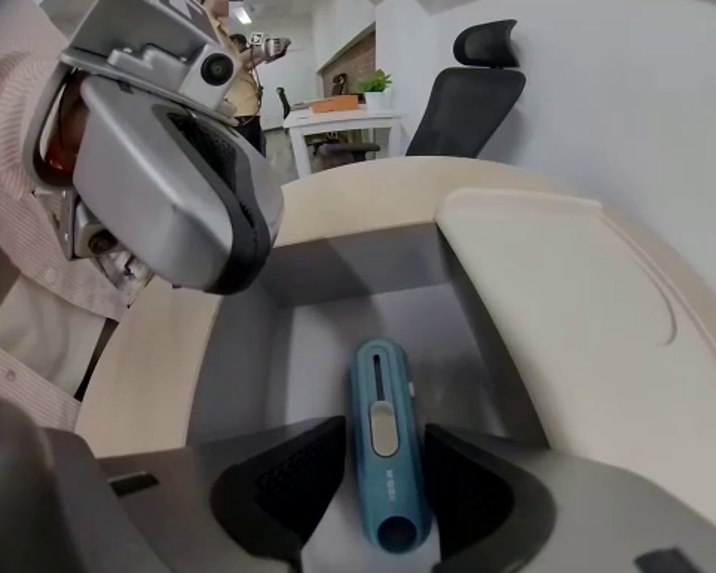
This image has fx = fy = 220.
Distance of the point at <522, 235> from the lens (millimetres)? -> 121 mm
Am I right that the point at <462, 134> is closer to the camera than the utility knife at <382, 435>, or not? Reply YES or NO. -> NO
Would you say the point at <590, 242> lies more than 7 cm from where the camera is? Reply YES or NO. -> YES
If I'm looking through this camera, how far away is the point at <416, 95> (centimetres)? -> 104 cm
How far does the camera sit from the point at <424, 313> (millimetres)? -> 161 mm
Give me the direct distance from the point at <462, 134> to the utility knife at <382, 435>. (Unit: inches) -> 34 in
